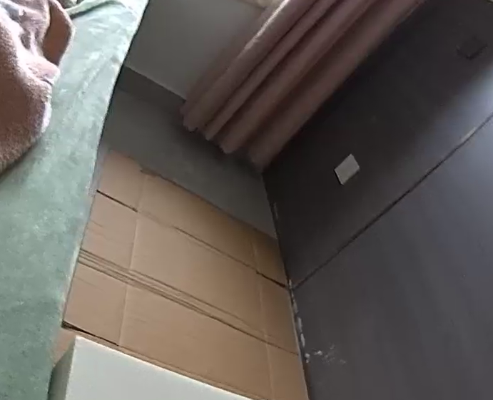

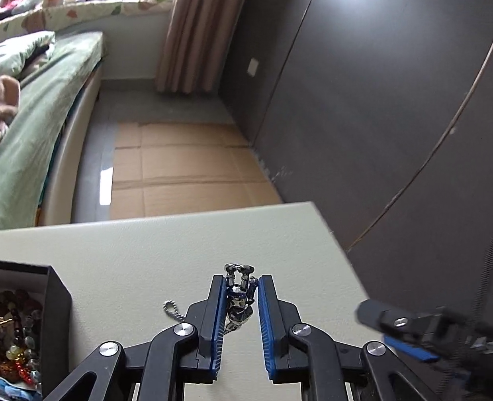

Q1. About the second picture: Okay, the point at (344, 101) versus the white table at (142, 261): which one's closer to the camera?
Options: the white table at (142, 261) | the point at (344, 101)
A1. the white table at (142, 261)

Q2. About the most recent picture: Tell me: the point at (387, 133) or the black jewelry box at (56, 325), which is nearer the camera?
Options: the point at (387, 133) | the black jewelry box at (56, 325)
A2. the black jewelry box at (56, 325)

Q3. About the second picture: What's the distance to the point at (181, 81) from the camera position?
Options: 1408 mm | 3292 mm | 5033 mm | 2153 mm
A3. 1408 mm

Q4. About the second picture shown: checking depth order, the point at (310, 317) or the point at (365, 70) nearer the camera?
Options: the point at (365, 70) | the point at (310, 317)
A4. the point at (310, 317)

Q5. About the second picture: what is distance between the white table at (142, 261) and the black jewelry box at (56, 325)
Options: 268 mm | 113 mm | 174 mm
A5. 113 mm

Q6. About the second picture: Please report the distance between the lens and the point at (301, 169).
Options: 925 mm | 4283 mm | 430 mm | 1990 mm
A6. 925 mm

